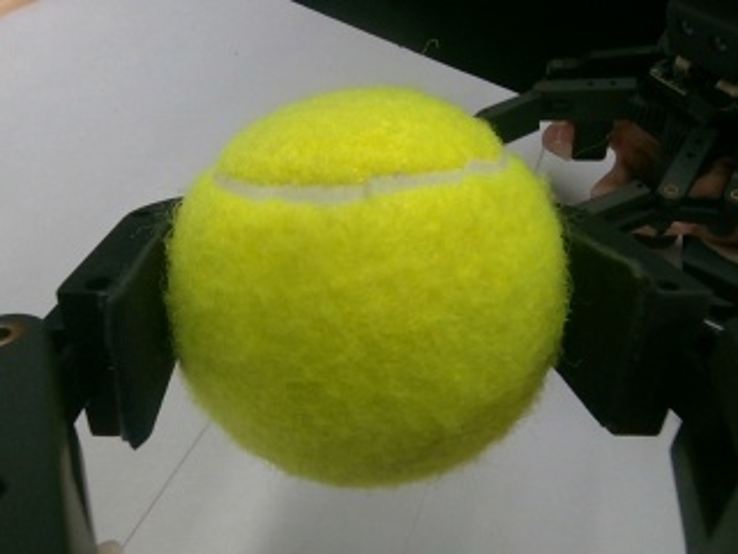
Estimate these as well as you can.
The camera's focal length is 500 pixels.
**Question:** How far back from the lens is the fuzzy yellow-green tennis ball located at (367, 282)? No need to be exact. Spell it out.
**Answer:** sixty-three millimetres

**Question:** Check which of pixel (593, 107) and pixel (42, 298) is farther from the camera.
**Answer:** pixel (593, 107)

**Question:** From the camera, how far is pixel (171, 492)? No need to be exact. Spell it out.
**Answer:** one hundred eighty-three millimetres

